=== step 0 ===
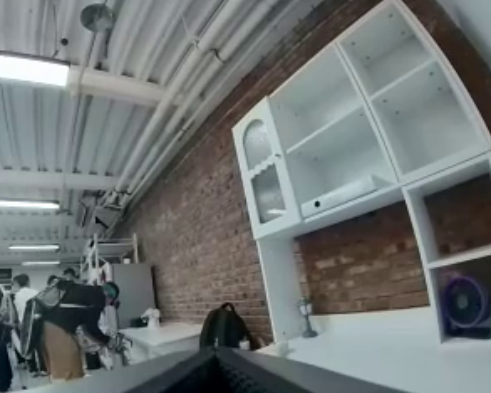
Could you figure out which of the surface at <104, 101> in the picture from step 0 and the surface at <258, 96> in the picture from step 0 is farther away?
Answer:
the surface at <104, 101> in the picture from step 0
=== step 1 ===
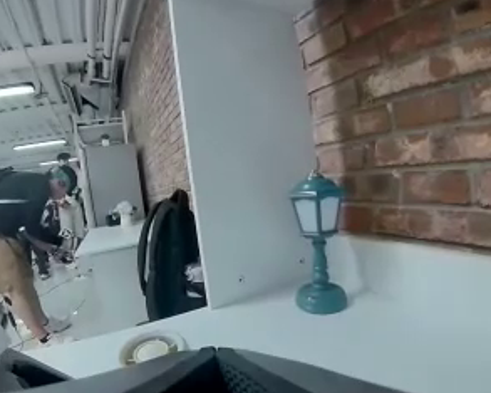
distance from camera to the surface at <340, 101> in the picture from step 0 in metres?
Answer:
roughly 1.22 m
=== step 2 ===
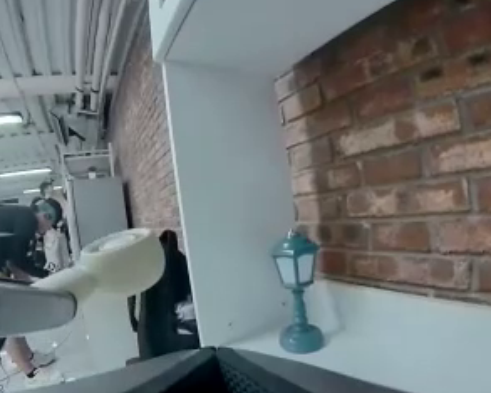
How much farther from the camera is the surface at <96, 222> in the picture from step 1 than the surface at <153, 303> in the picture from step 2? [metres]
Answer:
1.57 m
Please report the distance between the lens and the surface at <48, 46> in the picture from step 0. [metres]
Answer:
roughly 1.54 m
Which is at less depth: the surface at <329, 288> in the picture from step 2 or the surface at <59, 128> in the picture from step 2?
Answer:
the surface at <329, 288> in the picture from step 2
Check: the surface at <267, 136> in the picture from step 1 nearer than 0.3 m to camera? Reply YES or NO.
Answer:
NO
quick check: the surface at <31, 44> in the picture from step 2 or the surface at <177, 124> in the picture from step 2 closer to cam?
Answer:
the surface at <177, 124> in the picture from step 2
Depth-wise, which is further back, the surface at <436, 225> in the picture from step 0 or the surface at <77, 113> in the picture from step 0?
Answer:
the surface at <77, 113> in the picture from step 0
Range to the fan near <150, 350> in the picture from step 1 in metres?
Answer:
roughly 0.28 m
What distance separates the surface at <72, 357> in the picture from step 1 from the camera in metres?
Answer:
roughly 0.26 m
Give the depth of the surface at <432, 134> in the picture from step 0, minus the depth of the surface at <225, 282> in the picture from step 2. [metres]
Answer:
0.48 m
